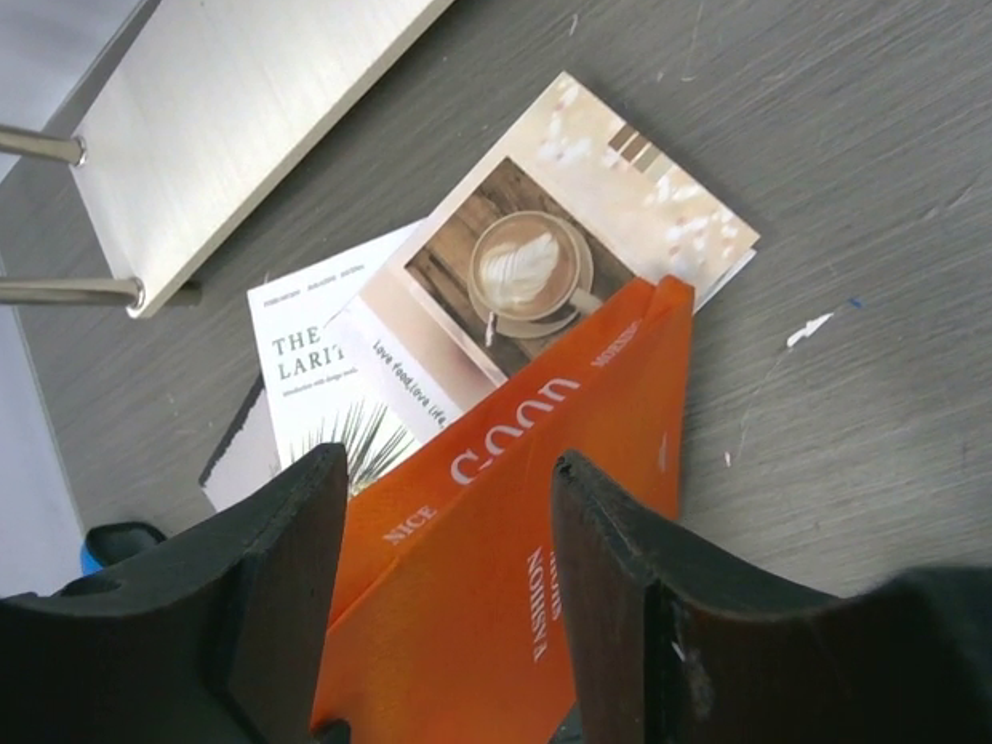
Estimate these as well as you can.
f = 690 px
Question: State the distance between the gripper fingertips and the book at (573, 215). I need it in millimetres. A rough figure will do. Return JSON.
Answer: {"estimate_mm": 283}

